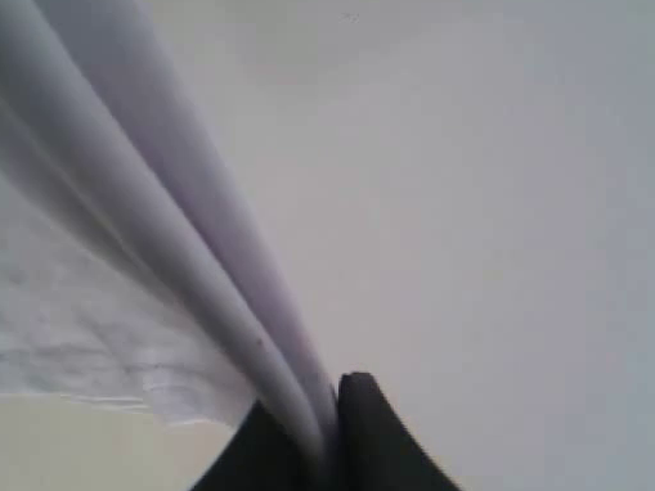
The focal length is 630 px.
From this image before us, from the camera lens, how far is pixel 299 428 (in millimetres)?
94

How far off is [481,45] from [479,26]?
0.01 metres

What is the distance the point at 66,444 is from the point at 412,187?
275 millimetres

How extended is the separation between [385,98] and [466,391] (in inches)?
8.32

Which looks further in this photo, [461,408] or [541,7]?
[461,408]

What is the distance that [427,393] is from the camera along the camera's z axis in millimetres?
471

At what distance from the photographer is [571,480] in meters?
0.44

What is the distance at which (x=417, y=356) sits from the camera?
0.46 m

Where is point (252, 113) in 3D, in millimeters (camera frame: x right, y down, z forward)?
(-53, -94, 452)

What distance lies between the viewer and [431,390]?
1.530ft

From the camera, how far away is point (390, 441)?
0.09m

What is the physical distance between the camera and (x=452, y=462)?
487 millimetres

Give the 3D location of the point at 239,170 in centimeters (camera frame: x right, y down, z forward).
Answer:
(-6.7, -5.8, 48.6)

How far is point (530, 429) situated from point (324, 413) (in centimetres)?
37.7

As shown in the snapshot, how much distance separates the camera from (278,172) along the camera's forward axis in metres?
0.46

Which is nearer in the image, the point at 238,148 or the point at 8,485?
the point at 8,485

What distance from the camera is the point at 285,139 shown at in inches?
17.47

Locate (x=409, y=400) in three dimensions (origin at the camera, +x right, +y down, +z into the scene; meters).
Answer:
(0.063, 0.118, 0.485)

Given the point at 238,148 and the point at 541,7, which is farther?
the point at 238,148

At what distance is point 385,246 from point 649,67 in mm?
187

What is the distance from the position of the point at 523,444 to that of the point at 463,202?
0.17m
